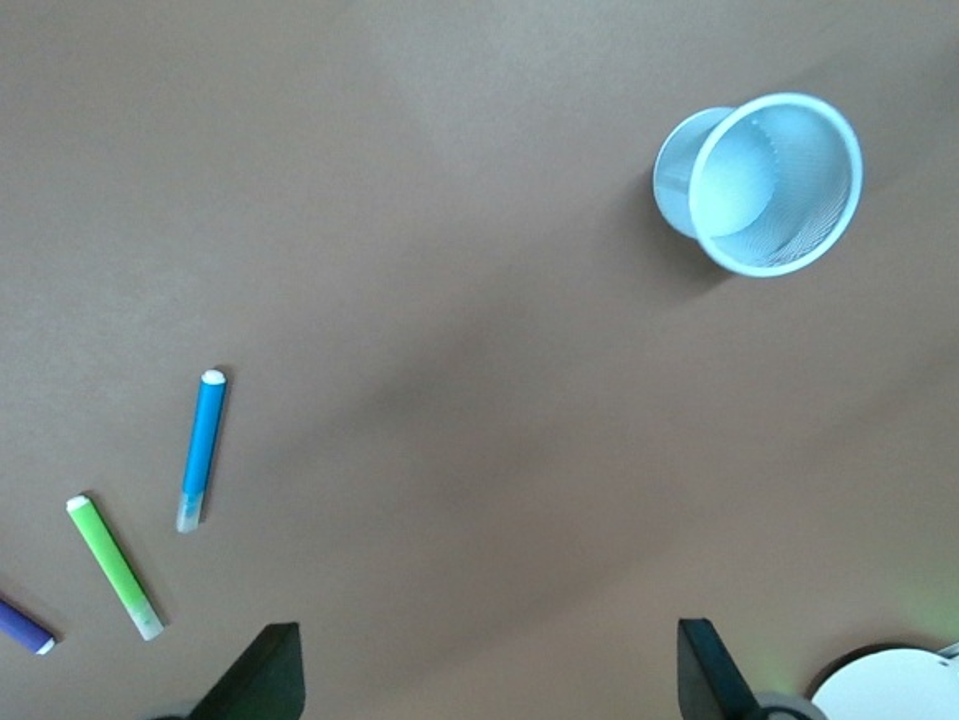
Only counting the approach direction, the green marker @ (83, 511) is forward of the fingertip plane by 30 centimetres.
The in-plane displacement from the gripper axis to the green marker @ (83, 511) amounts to 32 centimetres to the left and 6 centimetres down.
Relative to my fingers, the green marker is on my left.
